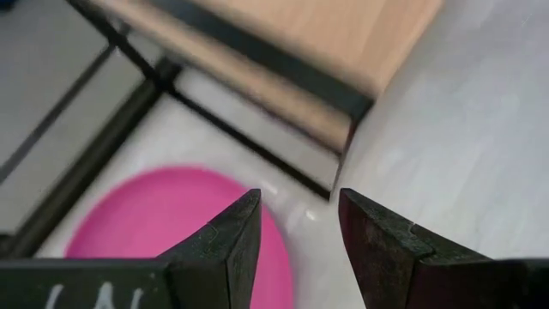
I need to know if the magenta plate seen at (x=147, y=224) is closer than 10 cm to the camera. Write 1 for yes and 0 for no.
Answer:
0
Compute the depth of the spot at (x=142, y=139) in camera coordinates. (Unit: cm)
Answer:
From where the picture was taken, the spot at (x=142, y=139) is about 28.5 cm away.
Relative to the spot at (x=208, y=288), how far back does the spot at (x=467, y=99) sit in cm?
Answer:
The distance from the camera to the spot at (x=467, y=99) exceeds that to the spot at (x=208, y=288) by 19.7 cm.
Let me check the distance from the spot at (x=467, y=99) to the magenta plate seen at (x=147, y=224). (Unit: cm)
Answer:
A string stretched from the spot at (x=467, y=99) to the magenta plate seen at (x=147, y=224) would measure 30.7 cm.
